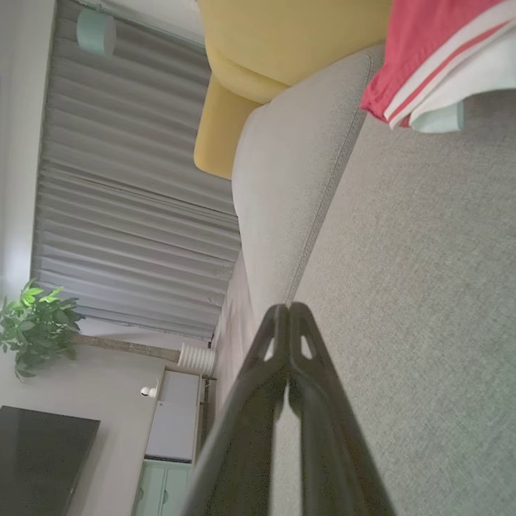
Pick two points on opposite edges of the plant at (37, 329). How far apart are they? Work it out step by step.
True span ≈ 67.1 cm
Opposite edges: (22, 291), (50, 359)
Span in the image = √((50 - 22)² + (359 - 291)²) = 74 px
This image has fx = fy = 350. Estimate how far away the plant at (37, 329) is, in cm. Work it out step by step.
Distance from the camera = focal length × true span / span in the image = 350 × 67.1 / 74 = 317.4 cm
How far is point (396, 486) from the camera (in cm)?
17.3
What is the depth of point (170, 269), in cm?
385.4
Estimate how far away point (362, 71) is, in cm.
51.0
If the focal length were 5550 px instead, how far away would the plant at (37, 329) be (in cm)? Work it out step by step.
Distance from the camera = focal length × true span / span in the image = 5550 × 67.1 / 74 = 5032.5 cm
